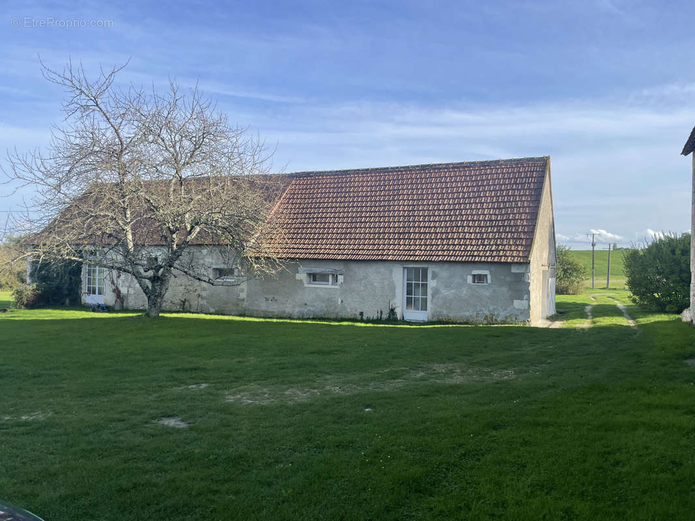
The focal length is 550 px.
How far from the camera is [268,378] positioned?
9.77 metres

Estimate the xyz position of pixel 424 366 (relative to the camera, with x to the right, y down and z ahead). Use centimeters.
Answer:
(153, 214, 1096)

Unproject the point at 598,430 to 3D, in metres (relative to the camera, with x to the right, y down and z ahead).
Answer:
(2.81, 1.90, 6.12)

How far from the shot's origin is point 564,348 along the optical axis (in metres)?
13.1

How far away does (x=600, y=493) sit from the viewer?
183 inches

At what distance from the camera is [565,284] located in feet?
137

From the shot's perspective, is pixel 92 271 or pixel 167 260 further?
pixel 92 271

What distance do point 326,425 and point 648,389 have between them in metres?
4.73

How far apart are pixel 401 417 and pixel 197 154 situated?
1395 cm

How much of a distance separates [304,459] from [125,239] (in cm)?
1457

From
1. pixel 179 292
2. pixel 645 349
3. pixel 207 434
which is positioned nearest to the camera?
pixel 207 434

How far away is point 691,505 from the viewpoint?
14.4 ft

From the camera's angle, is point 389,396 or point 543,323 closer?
point 389,396

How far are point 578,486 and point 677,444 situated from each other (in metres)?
1.59

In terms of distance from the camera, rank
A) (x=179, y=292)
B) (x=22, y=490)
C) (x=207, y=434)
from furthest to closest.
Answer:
(x=179, y=292) → (x=207, y=434) → (x=22, y=490)

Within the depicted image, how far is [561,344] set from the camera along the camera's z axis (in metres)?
13.8

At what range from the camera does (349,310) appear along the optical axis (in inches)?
806

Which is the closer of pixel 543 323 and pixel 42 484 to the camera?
pixel 42 484

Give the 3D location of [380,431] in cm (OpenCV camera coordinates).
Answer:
(38, 199, 637)

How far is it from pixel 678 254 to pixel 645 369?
16.6 m

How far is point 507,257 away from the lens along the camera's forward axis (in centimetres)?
1806

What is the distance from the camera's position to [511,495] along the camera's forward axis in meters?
4.64

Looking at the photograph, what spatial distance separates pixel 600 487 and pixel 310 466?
263 centimetres
